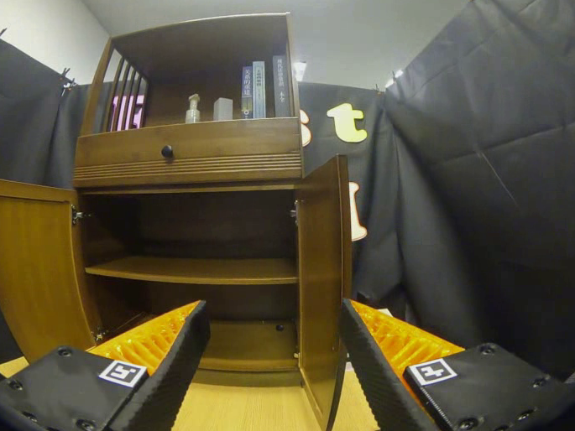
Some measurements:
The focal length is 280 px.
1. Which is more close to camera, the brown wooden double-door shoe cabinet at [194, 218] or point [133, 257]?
point [133, 257]
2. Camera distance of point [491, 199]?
662 mm
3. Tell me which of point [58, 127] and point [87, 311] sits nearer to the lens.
point [87, 311]
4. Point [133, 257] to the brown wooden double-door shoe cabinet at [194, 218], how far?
256 mm
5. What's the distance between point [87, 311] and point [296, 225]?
572 mm
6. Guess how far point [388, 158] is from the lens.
1313 mm
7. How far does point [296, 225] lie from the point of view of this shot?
541 mm
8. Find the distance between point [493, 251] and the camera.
667 mm
